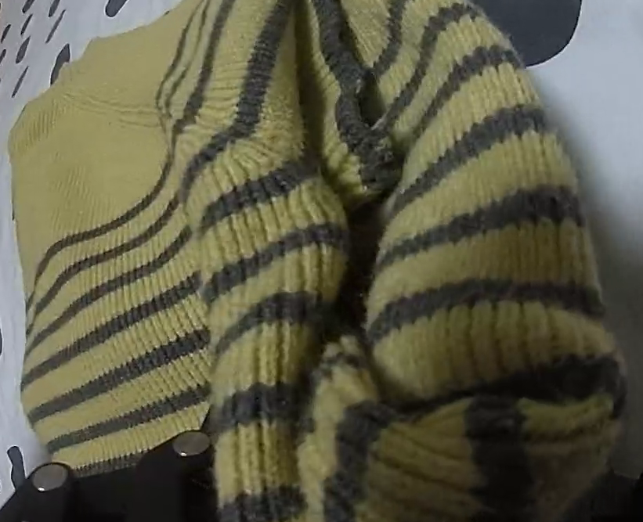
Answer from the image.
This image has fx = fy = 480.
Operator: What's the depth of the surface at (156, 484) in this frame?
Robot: Its depth is about 7cm.
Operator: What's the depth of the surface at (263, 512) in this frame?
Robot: It's roughly 7cm from the lens.
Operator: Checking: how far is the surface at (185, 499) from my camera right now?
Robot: Roughly 7cm.
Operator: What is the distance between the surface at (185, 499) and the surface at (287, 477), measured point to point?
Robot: Around 2cm, point to point.
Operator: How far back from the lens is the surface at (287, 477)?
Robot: The camera is 7cm from the surface at (287, 477).
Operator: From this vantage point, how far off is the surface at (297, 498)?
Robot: I'd say 7cm.
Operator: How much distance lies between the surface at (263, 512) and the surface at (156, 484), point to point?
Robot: Roughly 2cm in a straight line.
